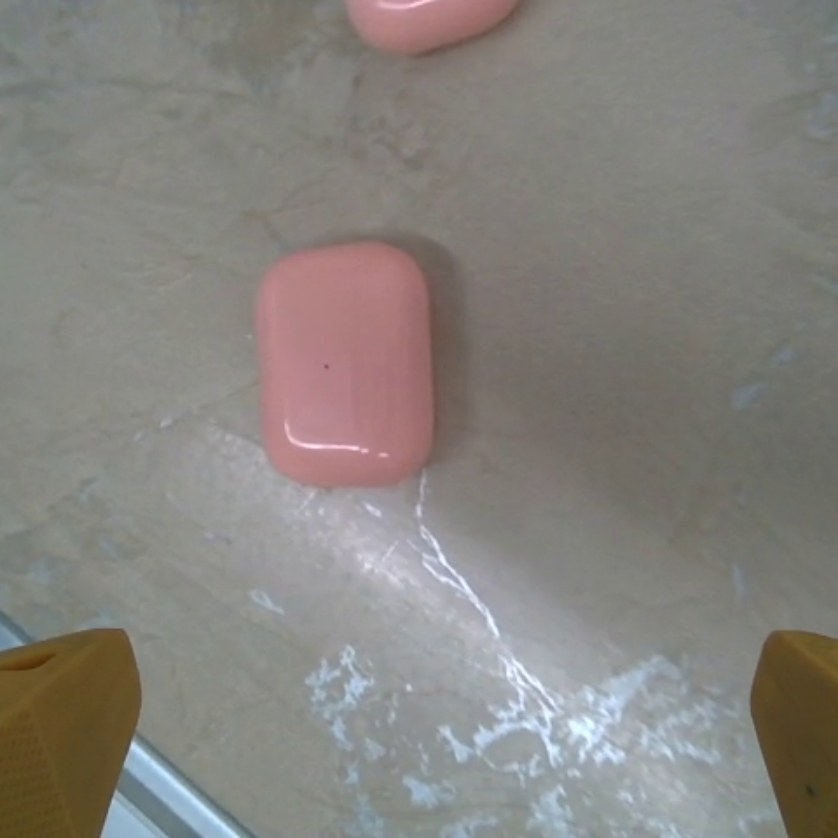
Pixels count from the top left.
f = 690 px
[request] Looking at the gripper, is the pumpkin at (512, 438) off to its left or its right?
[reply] no pumpkin in this image
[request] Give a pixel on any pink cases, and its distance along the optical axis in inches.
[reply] (343, 362), 6.4 in
